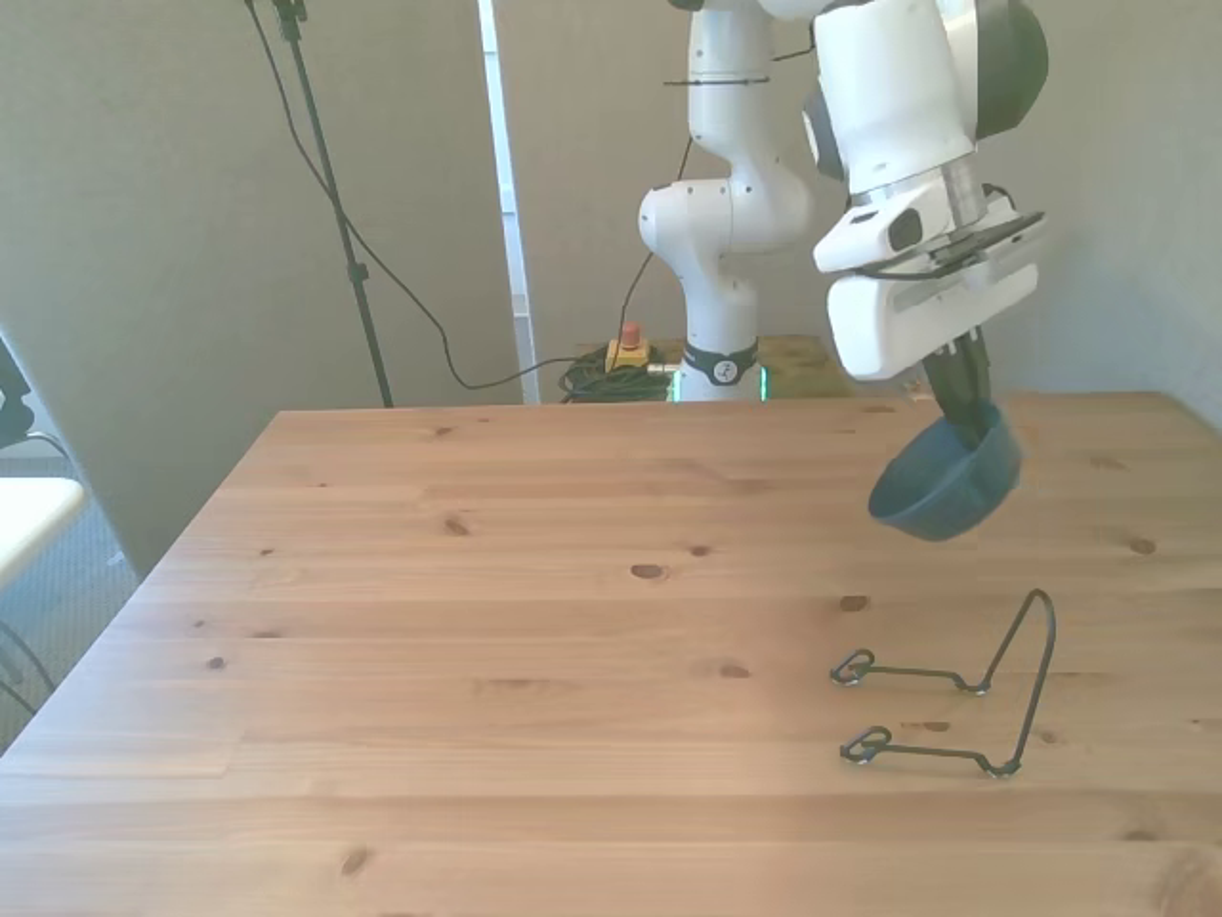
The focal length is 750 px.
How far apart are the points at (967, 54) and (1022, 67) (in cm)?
4.0
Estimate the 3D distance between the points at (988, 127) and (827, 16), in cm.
17.0
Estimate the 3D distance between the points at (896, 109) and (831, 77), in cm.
5.2
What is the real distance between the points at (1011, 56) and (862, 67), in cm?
13.7
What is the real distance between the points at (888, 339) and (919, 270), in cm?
5.7
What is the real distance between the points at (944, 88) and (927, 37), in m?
0.03
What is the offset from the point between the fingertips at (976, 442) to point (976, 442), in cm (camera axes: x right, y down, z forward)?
-0.5, 0.0, -1.1
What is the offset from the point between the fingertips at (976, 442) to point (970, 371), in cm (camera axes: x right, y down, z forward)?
-1.5, -5.4, -2.2
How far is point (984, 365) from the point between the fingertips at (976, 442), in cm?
6.2
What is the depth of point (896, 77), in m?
0.49
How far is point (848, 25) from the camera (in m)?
0.49
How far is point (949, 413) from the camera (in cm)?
59.4
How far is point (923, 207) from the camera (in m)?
0.51
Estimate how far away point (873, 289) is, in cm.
50.4
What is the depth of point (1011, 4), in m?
0.55
